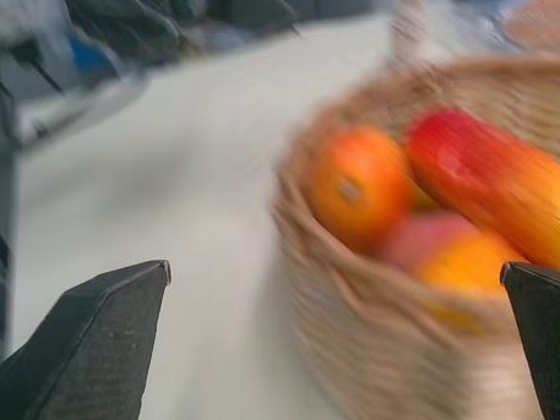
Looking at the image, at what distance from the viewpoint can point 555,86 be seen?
27.0 centimetres

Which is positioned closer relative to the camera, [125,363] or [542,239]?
[125,363]

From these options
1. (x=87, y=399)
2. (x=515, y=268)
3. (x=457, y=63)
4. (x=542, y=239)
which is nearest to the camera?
(x=87, y=399)

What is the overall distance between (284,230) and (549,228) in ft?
0.369

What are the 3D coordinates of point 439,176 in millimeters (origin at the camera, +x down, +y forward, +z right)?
(-16, 228, 76)

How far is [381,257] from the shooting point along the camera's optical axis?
220mm

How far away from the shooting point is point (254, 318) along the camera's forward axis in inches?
10.61

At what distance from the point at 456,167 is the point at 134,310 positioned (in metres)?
0.179

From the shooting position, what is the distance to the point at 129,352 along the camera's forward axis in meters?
0.080

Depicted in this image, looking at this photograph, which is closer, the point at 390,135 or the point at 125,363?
the point at 125,363

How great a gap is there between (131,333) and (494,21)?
0.628m

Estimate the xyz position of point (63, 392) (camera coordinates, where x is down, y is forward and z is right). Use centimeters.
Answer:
(2.3, 5.9, -2.7)

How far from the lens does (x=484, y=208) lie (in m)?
0.214

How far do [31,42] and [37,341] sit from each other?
0.288 m

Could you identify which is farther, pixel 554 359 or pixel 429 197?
pixel 429 197

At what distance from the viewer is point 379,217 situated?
0.218 m

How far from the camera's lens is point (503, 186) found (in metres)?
0.209

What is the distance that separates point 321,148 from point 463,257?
3.46 inches

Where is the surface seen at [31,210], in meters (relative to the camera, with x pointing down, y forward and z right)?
(0.000, 0.414, -0.208)

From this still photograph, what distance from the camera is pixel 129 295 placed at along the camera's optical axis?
82 millimetres

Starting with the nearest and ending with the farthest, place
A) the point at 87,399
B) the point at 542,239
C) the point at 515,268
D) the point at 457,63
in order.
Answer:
the point at 87,399, the point at 515,268, the point at 542,239, the point at 457,63

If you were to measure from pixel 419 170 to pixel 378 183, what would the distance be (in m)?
0.031

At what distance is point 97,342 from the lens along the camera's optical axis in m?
0.069
